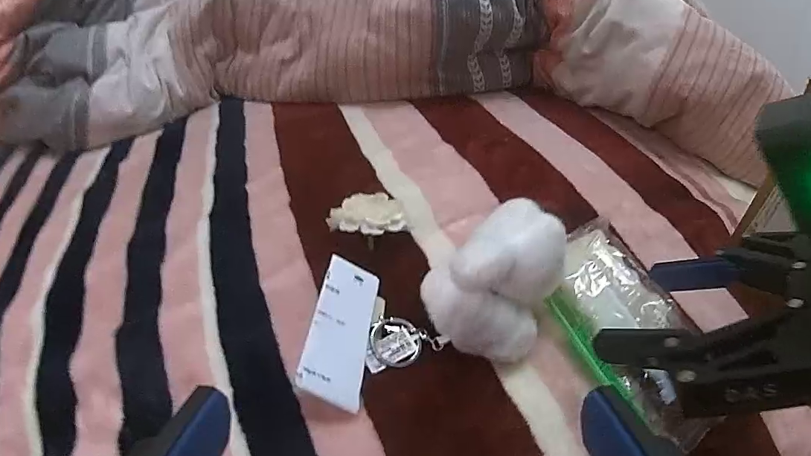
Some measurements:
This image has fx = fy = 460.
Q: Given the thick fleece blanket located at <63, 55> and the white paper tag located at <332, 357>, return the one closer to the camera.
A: It's the white paper tag.
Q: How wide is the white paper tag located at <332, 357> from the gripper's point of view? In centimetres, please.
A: It's about 3.3 cm across.
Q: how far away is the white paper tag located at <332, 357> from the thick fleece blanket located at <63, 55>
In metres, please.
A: Just about 0.508 m.
